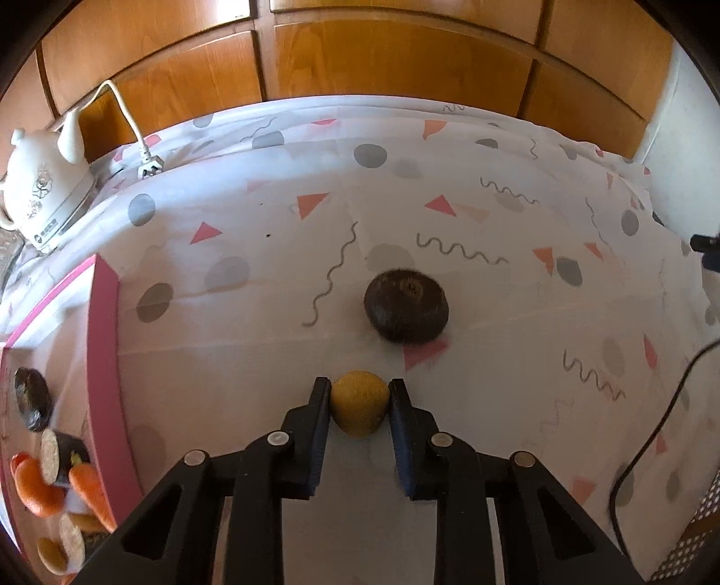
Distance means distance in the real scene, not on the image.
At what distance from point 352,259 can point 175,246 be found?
13.5 centimetres

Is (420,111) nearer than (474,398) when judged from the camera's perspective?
No

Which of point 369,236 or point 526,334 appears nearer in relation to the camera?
point 526,334

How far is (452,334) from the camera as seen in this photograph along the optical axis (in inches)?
5.70

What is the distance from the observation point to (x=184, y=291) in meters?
0.15

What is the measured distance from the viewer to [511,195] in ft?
0.73

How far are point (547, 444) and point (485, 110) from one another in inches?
16.93

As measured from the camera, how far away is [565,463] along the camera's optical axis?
10.2cm

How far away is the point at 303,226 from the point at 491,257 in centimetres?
13.4

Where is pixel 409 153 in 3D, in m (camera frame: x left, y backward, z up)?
(-0.050, -0.232, 0.154)

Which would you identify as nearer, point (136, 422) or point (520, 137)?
point (136, 422)

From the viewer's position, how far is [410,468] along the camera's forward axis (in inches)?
2.55

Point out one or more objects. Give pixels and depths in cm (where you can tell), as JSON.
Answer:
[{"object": "white kettle", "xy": [43, 189]}, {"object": "tray", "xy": [104, 386]}, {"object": "cloth", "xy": [495, 360], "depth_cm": 13.8}, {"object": "dark fruit", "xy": [406, 310], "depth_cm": 12.8}, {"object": "yellow fruit", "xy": [360, 407], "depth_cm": 10.2}]

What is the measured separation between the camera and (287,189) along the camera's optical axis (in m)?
0.21

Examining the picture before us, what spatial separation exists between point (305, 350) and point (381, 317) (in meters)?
0.04

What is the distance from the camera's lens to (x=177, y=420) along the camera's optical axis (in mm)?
111

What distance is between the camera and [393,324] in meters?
0.13

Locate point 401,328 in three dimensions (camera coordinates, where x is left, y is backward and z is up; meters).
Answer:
(-0.020, -0.127, -0.007)
